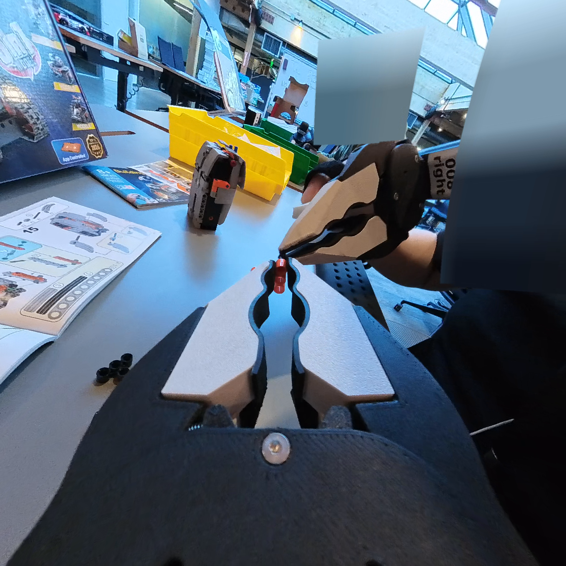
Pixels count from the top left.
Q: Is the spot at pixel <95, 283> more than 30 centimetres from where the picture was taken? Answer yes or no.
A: No
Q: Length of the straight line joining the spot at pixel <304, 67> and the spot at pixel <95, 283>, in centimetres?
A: It's about 412.5 centimetres.
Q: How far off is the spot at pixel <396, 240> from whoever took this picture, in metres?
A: About 0.212 metres.
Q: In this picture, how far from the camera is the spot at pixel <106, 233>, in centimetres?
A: Somewhere near 27.6 centimetres.
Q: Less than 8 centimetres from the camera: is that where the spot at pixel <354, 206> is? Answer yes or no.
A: No
